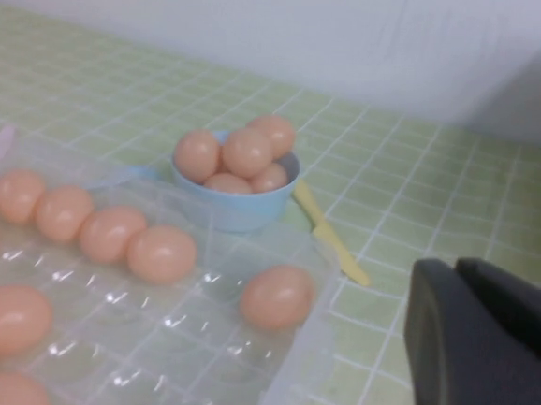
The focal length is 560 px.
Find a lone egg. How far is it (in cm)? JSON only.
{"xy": [278, 296], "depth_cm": 38.2}
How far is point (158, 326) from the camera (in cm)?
39.3
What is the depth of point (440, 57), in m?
0.702
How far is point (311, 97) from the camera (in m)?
0.788
